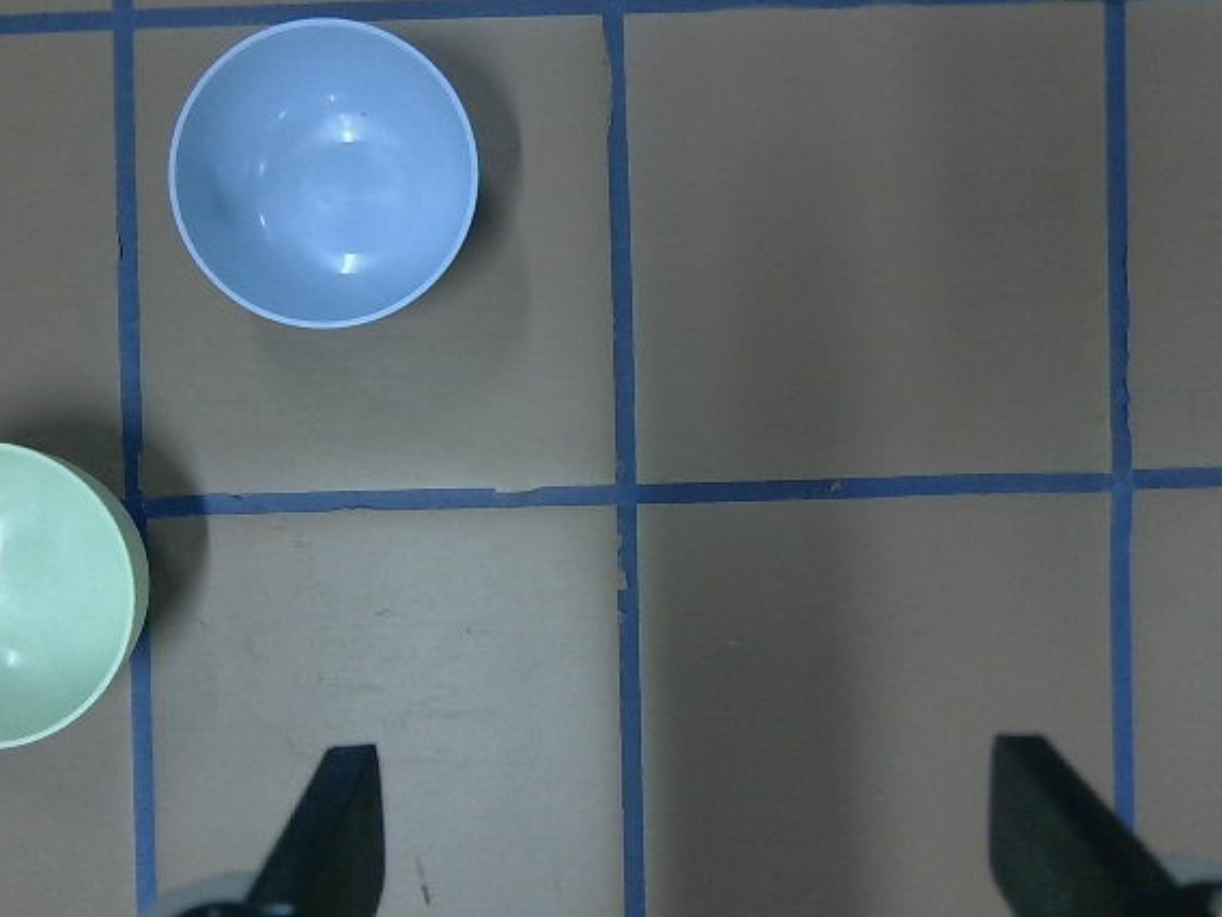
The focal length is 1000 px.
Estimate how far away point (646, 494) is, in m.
0.488
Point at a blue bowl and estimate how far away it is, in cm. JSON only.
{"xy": [321, 168], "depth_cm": 48.3}
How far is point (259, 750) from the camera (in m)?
0.492
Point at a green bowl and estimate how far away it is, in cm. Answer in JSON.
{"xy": [24, 552], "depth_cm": 48.6}
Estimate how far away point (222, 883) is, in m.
0.492
